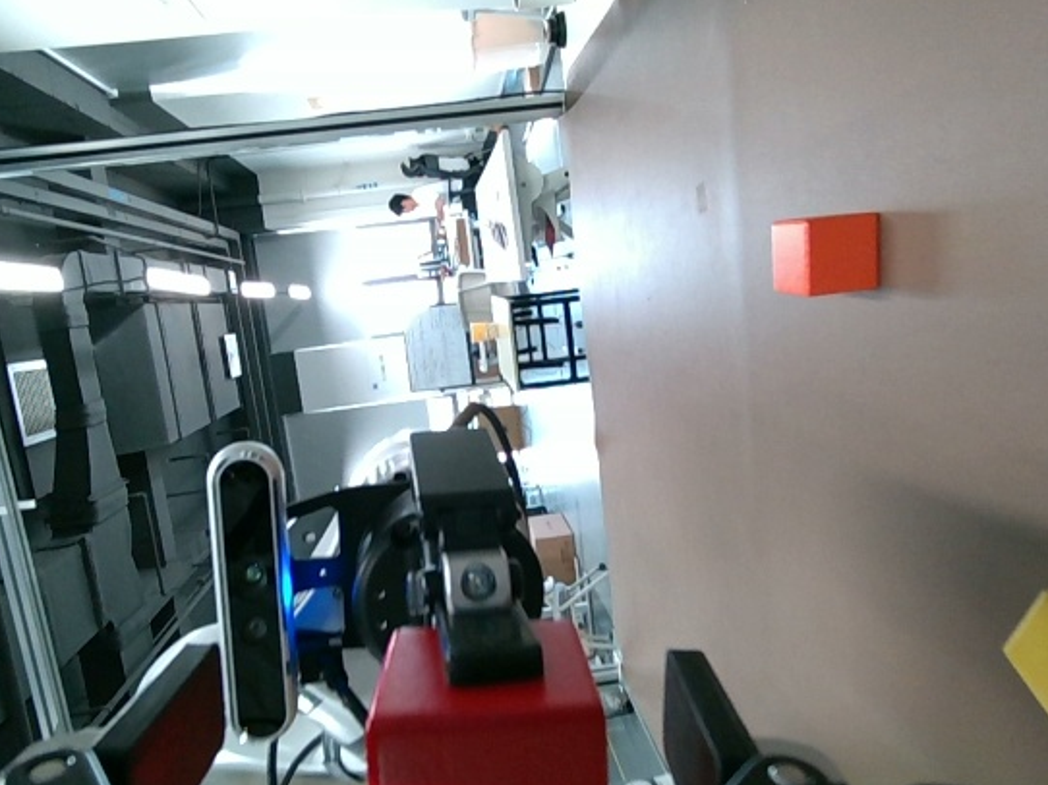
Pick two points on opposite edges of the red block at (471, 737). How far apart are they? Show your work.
Real size ≈ 4.8 cm
Opposite edges: (368, 737), (604, 737)
Size in the image = 604 - 368 = 236 px
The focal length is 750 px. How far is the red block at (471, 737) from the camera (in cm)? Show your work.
Depth = focal length · real size / size in the image = 750 · 4.8 / 236 = 15.3 cm
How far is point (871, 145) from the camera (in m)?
0.477
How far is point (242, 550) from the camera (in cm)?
29.3
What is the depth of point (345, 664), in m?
0.330
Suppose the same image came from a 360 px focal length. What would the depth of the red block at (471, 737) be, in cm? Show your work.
Depth = focal length · real size / size in the image = 360 · 4.8 / 236 = 7.3 cm
